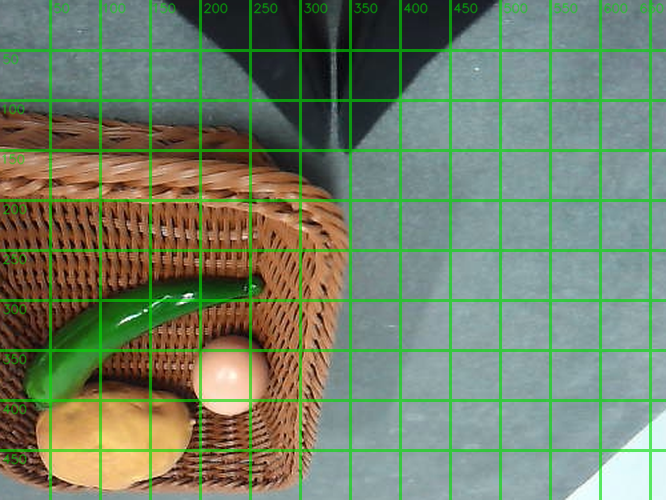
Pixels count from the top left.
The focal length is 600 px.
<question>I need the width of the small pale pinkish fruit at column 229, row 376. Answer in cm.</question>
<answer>Approx. 4.2 centimetres</answer>
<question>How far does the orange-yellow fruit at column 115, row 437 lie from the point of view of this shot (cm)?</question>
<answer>Approx. 35.3 centimetres</answer>
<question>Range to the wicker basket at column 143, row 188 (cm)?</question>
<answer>Approx. 19.9 centimetres</answer>
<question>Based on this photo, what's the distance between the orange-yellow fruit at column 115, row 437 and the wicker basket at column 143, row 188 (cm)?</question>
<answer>Approx. 20.7 centimetres</answer>
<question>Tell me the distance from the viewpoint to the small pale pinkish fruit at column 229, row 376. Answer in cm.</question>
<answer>Approx. 32.7 centimetres</answer>
